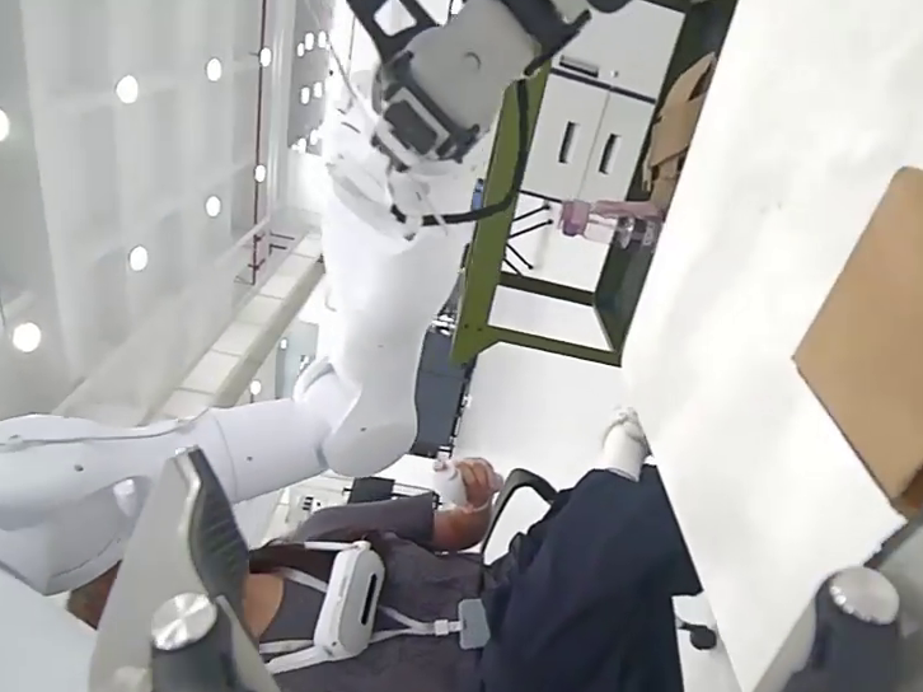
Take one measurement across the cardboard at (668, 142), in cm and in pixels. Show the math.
Actual size ≈ 22.2 cm
Edges: (651, 195), (694, 64)
Size in the image = sqrt((694 - 651)^2 + (195 - 64)^2) = 138 px
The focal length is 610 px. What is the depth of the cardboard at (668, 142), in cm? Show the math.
Depth = focal length * actual size / size in the image = 610 * 22.2 / 138 = 98.1 cm
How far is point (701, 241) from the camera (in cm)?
55.8
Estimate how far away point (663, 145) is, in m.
1.041
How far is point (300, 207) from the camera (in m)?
6.436
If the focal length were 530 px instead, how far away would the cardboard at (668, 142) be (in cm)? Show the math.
Depth = focal length * actual size / size in the image = 530 * 22.2 / 138 = 85.3 cm
